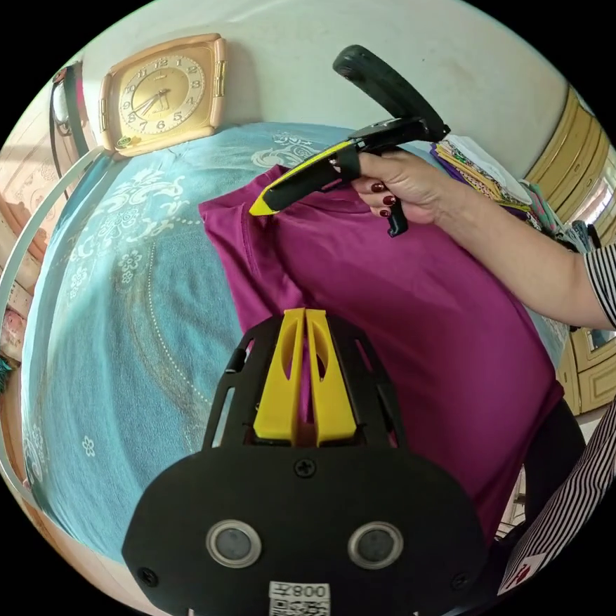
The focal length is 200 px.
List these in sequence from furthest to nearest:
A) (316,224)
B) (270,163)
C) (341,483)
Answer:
1. (270,163)
2. (316,224)
3. (341,483)

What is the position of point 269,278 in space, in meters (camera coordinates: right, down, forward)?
(-0.046, -0.036, 0.233)

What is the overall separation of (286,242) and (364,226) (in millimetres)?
149

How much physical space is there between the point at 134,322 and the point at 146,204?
0.282 metres

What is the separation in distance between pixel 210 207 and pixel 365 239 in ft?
0.864

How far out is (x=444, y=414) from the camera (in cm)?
19.6

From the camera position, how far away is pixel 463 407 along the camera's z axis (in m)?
0.200

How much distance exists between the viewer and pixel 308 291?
0.813ft

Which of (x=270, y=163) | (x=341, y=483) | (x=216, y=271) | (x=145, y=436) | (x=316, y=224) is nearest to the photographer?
(x=341, y=483)

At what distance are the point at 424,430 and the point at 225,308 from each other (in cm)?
28.9

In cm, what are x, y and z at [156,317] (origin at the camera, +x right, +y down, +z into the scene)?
(-19.1, 1.0, 20.5)

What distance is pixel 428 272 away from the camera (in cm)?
30.2

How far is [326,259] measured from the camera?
27.9cm

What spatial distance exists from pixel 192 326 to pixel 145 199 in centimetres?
34.8

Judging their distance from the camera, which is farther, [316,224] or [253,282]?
[316,224]

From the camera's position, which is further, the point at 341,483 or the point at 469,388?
the point at 469,388

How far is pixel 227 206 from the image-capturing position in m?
0.287

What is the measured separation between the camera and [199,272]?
0.795ft

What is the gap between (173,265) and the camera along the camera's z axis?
24.2cm

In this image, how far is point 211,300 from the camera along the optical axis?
22.7cm

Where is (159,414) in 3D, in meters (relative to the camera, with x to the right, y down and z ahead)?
(-0.160, 0.112, 0.156)

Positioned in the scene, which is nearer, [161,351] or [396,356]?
[161,351]

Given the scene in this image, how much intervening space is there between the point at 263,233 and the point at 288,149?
0.375m
